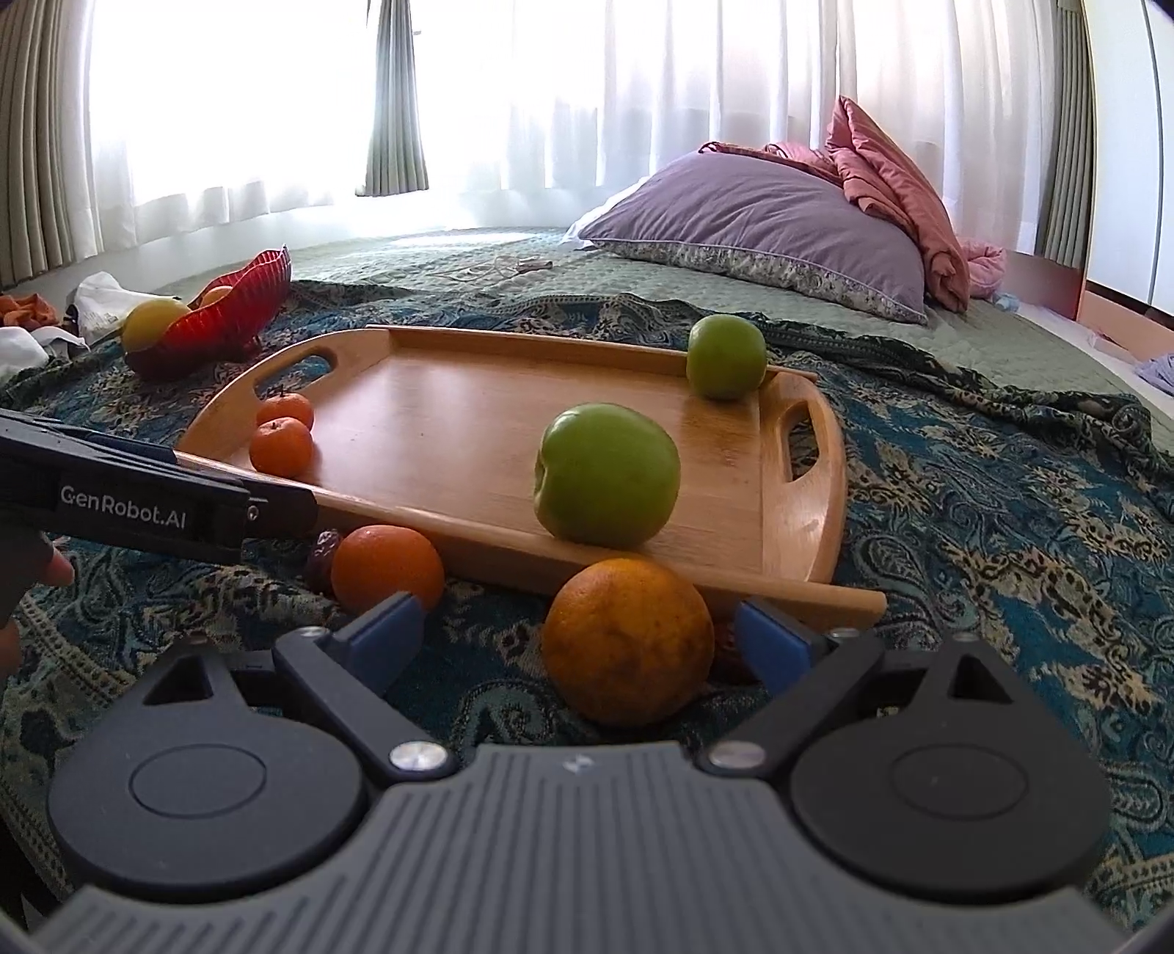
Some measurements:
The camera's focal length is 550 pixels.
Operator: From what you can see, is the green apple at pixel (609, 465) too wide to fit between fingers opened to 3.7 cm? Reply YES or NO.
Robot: YES
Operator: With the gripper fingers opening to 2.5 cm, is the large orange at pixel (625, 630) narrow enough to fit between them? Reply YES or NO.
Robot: NO
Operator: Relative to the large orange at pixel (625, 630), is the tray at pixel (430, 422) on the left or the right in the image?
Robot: left
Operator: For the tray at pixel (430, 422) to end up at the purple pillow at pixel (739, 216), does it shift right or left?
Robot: right
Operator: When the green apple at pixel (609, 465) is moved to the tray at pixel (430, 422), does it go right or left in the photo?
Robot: left
